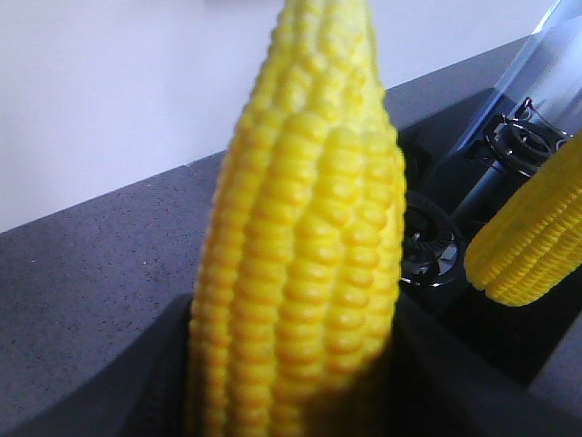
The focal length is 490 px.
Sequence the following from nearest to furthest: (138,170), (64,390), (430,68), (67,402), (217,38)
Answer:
(67,402), (64,390), (217,38), (138,170), (430,68)

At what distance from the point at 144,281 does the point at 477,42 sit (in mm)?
966

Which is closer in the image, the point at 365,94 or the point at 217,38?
the point at 365,94

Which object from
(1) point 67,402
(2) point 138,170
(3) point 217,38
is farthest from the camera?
(2) point 138,170

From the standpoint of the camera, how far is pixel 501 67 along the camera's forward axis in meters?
1.189

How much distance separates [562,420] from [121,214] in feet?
1.934

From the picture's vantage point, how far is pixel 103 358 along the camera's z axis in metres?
0.495

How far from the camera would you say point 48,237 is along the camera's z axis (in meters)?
0.559

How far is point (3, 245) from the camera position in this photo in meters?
0.537

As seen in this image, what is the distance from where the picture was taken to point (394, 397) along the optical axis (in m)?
0.074

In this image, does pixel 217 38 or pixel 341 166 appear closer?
pixel 341 166

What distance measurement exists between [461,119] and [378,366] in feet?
3.173

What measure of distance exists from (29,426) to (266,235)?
4.6 cm

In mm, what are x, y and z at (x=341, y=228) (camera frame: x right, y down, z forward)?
(9, 2, 89)

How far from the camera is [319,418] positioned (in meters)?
0.071

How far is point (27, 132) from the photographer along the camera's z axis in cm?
47.6

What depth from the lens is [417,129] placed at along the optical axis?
910 mm

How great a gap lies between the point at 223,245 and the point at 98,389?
31mm

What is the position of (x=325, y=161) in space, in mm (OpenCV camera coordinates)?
(6, -10, 88)

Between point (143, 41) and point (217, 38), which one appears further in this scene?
point (217, 38)

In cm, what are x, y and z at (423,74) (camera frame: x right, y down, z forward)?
(28.4, -30.9, 105.0)

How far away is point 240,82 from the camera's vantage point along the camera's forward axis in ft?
2.115

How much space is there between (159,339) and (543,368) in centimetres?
67.4
